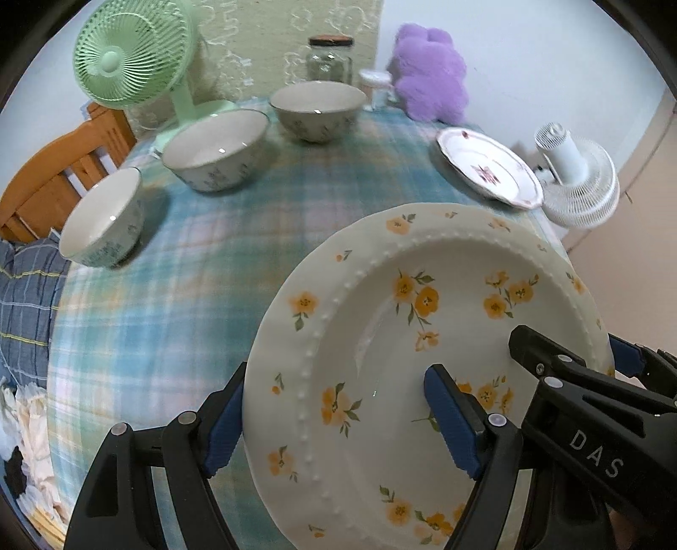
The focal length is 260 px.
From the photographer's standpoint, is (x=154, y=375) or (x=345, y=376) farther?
(x=154, y=375)

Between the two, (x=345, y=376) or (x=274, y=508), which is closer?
(x=274, y=508)

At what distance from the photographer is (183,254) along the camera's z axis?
0.23 metres

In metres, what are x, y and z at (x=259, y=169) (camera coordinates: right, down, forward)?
(-0.103, -0.158, 0.286)

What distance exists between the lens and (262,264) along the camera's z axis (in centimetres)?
22.6

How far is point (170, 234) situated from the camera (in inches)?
9.38

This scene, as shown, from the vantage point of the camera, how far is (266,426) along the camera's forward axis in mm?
87

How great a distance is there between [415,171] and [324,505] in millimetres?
342

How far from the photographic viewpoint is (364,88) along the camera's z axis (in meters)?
0.34

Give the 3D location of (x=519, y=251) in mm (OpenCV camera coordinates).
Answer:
(100, -24, 120)

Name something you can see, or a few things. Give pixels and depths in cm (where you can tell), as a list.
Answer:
- glass jar [330,59]
- blue plaid cloth [191,262]: 22.3 cm
- purple plush toy [432,79]: 30.6 cm
- green fan [131,62]
- wooden chair [54,169]

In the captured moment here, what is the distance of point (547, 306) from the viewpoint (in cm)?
11.8

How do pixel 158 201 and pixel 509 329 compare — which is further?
pixel 158 201

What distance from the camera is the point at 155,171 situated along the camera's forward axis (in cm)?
29.1

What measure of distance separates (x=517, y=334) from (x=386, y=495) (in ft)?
0.34

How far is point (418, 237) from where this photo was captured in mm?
121

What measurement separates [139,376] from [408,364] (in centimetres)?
22.1

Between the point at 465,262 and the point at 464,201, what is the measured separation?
0.662 feet
